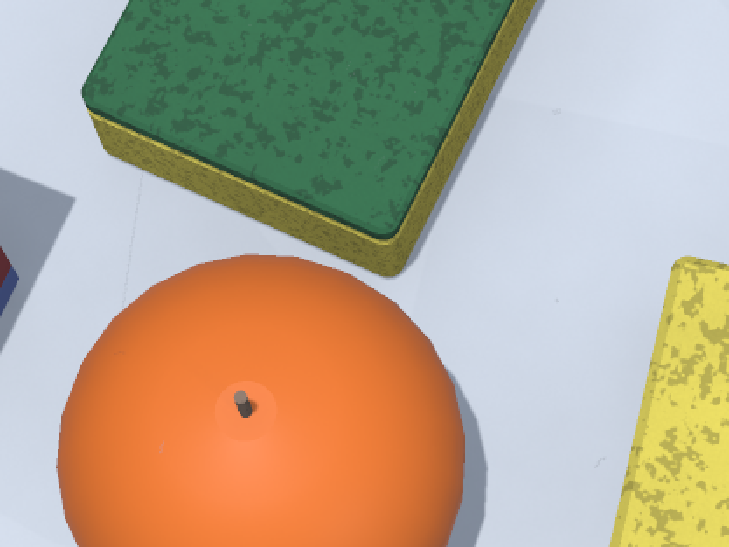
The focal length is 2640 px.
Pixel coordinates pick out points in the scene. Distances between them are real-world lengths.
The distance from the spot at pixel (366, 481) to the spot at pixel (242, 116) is 0.10 metres.
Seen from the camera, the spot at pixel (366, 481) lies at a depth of 0.49 metres.
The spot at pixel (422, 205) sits 0.56 metres from the camera.
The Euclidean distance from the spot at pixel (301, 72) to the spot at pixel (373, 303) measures 0.07 metres.
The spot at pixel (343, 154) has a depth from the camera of 0.55 metres.
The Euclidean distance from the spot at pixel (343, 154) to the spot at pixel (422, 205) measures 0.02 metres.
